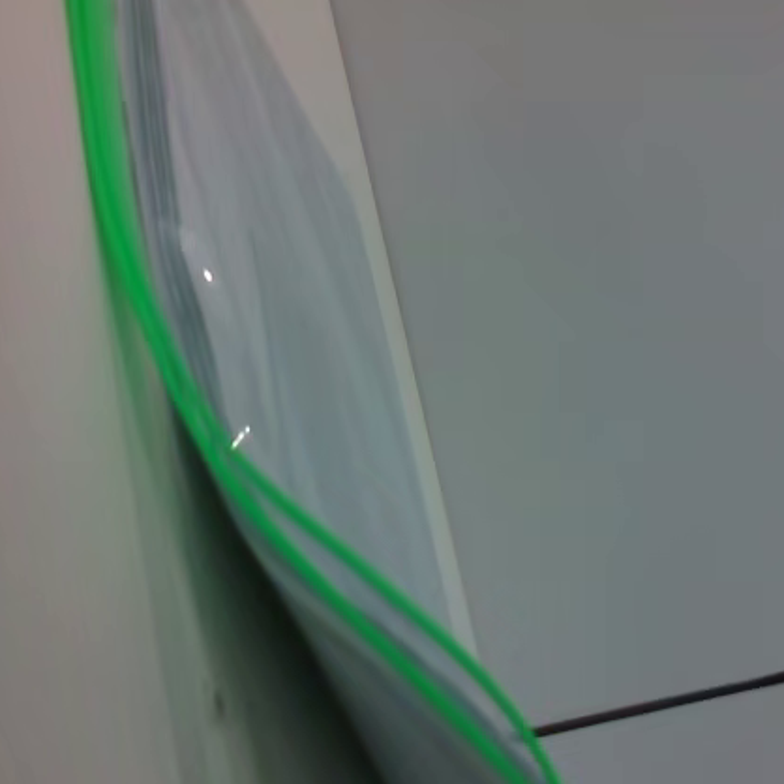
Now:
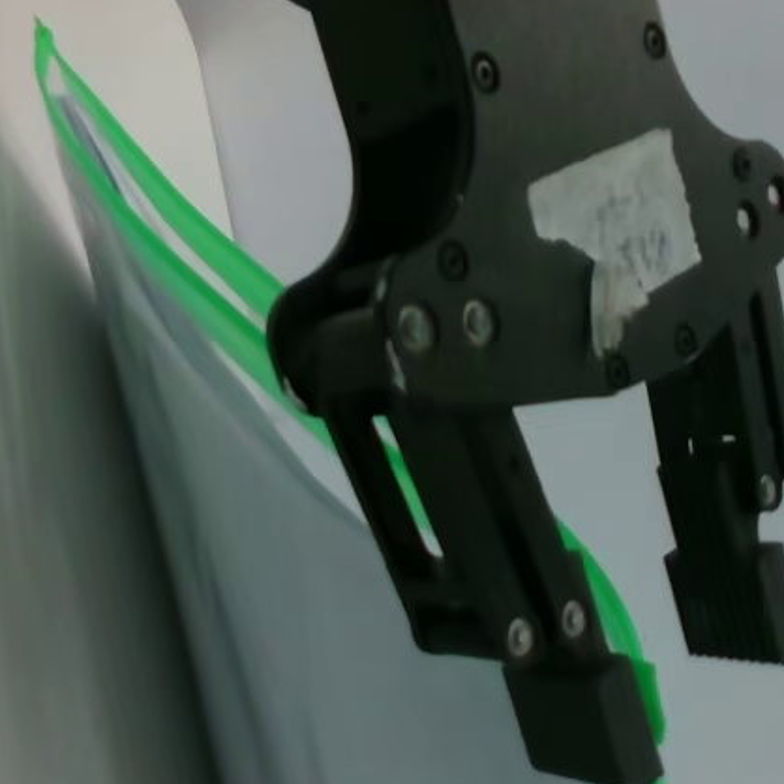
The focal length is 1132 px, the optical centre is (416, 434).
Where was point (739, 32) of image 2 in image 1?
out of view
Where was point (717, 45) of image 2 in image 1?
out of view
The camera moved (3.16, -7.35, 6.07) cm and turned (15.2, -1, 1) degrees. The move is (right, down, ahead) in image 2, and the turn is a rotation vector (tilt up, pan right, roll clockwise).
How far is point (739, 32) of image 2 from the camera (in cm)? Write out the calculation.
In image 1: out of view, so can't triangulate
Depth by eye ≈ 54.7 cm
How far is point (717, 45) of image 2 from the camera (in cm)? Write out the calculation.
In image 1: out of view, so can't triangulate
Depth by eye ≈ 55.0 cm
